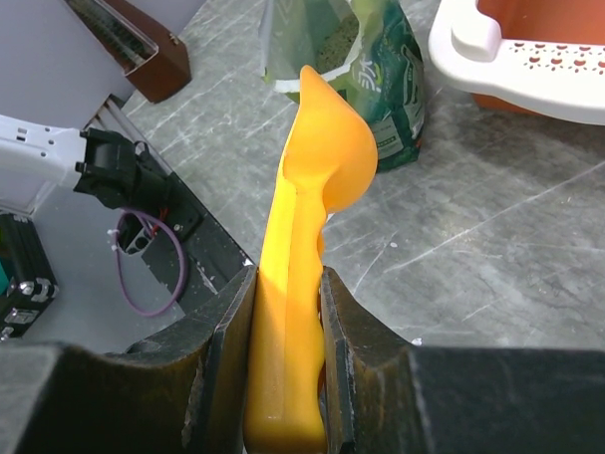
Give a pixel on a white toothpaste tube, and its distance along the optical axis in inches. I don't see the white toothpaste tube anywhere in the frame.
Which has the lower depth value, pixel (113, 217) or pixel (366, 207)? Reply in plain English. Pixel (366, 207) is in front.
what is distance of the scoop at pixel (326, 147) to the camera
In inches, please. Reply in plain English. The camera is 7.0 inches from the scoop at pixel (326, 147).
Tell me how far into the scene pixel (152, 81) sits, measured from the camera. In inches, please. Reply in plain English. Around 26.2 inches.
